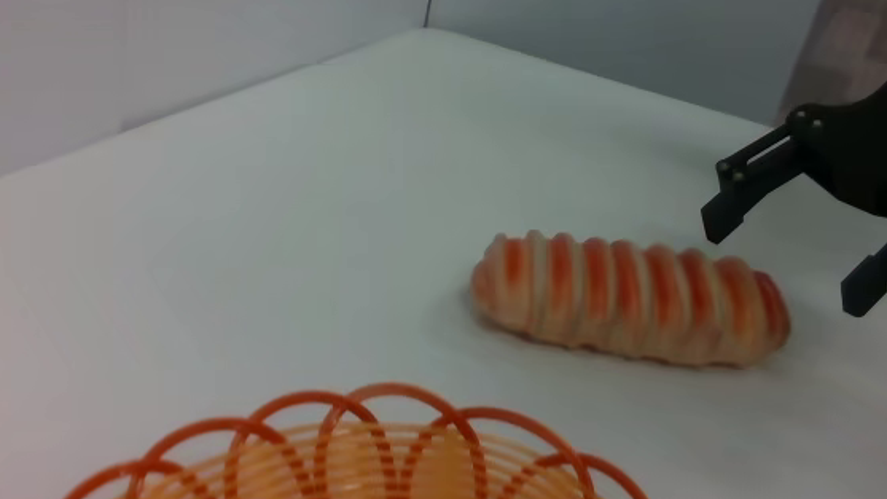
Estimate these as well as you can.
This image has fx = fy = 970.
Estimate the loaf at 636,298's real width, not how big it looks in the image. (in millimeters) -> 51
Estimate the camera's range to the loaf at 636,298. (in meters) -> 0.419
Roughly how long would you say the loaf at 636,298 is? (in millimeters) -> 145
